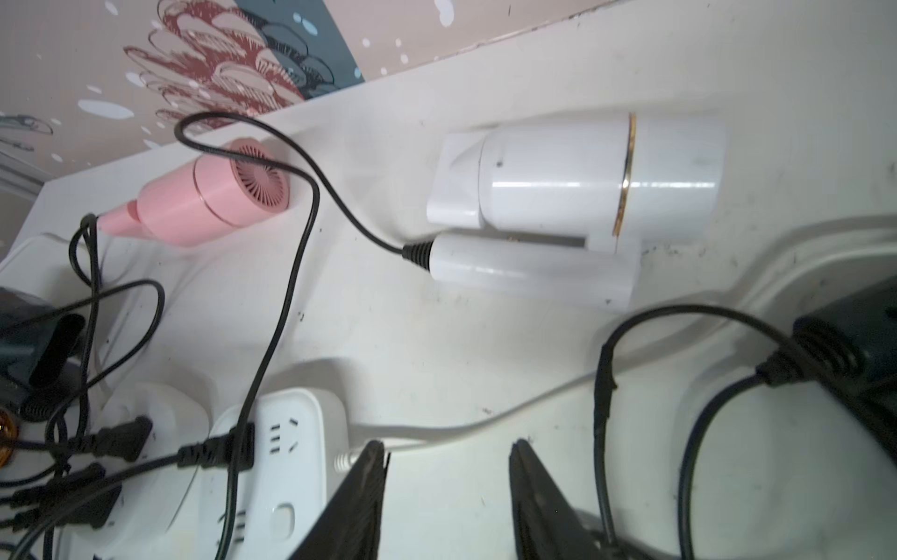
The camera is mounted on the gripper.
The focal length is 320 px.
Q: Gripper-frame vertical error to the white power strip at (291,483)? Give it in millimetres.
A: 104 millimetres down
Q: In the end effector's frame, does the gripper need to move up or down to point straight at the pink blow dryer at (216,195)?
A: up
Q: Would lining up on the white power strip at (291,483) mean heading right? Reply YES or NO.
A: NO
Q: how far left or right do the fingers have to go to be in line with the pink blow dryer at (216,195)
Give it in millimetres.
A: 198 millimetres to the left
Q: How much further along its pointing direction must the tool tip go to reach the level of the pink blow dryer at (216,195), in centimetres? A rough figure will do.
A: about 20 centimetres
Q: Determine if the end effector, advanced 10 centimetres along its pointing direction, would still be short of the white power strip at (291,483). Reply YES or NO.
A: NO
